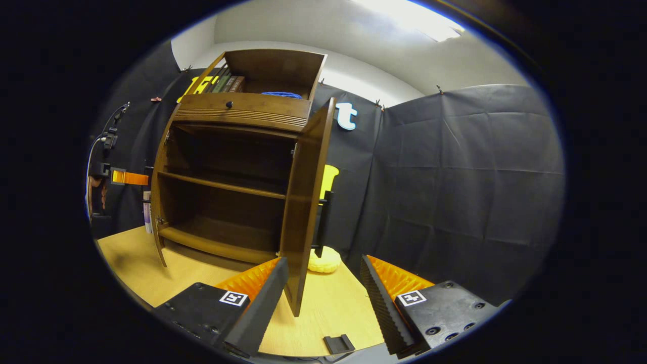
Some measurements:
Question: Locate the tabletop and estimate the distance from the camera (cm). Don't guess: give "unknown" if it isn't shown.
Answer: 323,308, 38.9 cm

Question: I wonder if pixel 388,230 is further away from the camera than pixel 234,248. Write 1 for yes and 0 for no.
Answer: 1

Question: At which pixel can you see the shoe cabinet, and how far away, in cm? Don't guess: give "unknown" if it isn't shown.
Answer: 237,111, 43.3 cm

